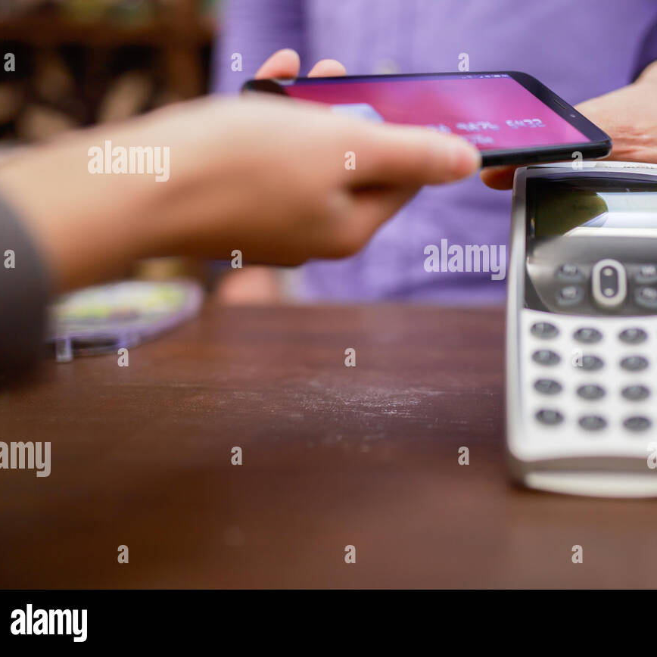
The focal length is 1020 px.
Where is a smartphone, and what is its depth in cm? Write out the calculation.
Location: (462, 110)
Endpoints: (247, 83), (609, 139)
Size in the image = sqrt((609 - 247)^2 + (139 - 83)^2) = 366 px
Actual size: about 13.9 cm
Distance = focal length * actual size / size in the image = 1020 * 13.9 / 366 = 38.7 cm
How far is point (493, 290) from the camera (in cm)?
65.7
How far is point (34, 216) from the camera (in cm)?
28.9
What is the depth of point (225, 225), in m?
0.307
